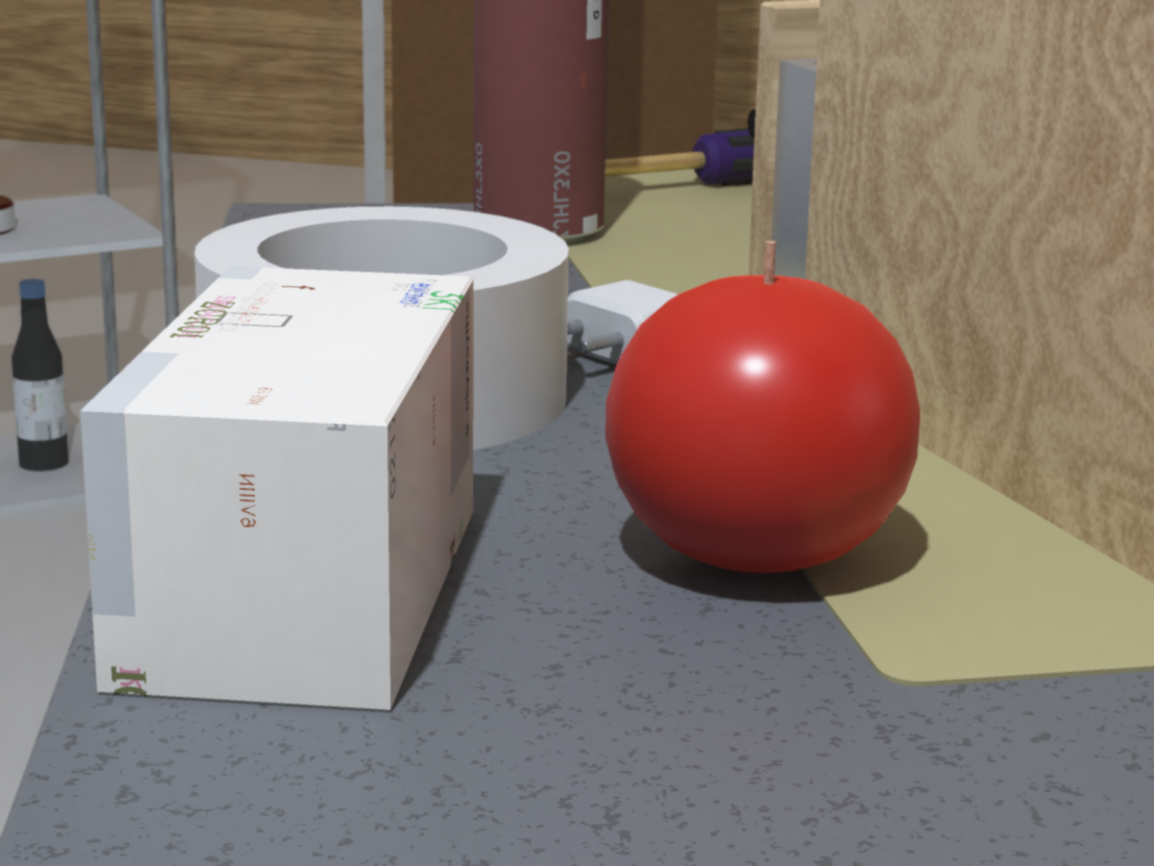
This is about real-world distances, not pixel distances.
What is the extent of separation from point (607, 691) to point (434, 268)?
25.0 cm

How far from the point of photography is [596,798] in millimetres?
423

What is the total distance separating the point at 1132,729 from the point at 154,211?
3685 mm

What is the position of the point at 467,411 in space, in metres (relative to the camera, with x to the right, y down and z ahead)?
(-0.028, -0.006, 0.550)

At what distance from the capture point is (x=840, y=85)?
2.121 feet

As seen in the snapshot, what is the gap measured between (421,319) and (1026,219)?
0.168m

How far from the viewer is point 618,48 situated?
288.7cm

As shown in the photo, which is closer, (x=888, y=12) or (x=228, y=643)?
(x=228, y=643)

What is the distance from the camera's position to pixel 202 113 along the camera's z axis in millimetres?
4470

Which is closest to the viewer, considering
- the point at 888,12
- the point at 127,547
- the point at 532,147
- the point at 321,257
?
the point at 127,547

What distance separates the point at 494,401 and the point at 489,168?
244 mm

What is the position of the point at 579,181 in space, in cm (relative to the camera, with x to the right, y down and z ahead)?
(0.1, -9.9, 84.3)

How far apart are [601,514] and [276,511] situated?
14.5 cm

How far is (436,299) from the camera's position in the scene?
0.526m

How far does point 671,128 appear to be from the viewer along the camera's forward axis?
2.928 m

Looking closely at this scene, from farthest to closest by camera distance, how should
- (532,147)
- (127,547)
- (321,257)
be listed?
(532,147), (321,257), (127,547)

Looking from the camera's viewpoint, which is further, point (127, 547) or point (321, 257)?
point (321, 257)

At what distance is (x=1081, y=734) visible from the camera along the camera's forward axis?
0.453 meters

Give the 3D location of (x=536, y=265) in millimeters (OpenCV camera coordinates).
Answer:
(-12, -50, 632)

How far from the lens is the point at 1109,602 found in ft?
1.698

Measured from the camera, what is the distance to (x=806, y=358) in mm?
495

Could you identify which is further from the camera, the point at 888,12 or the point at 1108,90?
the point at 888,12

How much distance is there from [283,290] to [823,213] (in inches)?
8.00
